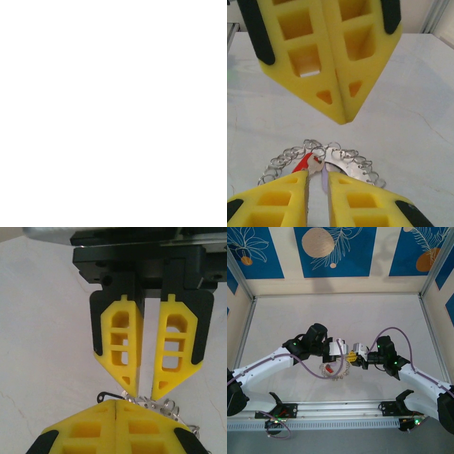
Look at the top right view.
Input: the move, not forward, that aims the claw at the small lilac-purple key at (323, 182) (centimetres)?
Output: right by 0.8 and down by 13.1
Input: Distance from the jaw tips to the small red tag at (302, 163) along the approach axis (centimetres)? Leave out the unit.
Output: 14.1
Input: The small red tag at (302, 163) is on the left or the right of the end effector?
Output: left
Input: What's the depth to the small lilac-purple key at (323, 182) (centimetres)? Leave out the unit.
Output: 25.9
